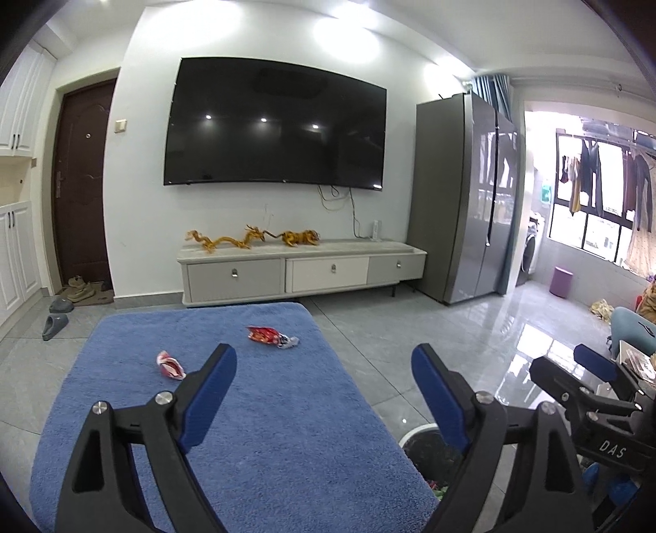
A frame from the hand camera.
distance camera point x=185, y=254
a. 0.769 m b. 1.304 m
b.
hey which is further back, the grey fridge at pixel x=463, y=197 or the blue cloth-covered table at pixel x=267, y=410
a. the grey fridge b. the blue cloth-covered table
a.
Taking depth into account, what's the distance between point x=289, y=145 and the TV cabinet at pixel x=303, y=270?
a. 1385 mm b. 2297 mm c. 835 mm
c.
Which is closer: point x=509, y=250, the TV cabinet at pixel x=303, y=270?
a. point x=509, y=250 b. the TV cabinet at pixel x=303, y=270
b.
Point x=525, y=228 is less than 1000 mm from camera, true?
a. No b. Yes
a.
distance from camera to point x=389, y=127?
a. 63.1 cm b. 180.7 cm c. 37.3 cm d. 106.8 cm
b.
